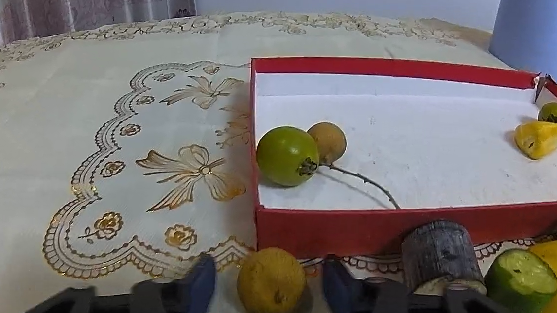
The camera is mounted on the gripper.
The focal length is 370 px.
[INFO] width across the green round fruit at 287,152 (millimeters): 35
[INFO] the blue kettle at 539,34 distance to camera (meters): 0.397
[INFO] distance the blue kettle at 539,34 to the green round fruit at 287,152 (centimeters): 46.6
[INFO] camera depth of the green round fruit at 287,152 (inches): 7.8
